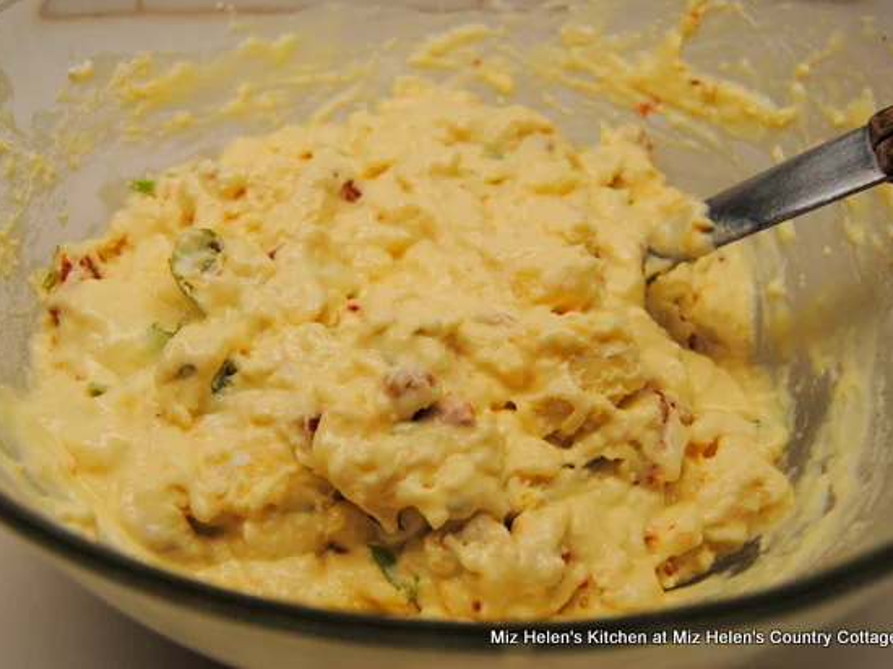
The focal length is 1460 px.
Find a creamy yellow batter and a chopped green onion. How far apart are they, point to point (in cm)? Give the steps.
Creamy yellow batter: at (409, 371), depth ~ 29.1 cm
Chopped green onion: at (194, 257), depth ~ 32.7 cm
Difference across the image ~ 5.4 cm
Depth difference = 32.7 - 29.1 = 3.6 cm
Total distance = sqrt(difference across the image**2 + depth difference**2) = sqrt(5.4**2 + 3.6**2) = 6.5 cm
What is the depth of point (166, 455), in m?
0.301
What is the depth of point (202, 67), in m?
0.388
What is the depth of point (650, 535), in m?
0.307
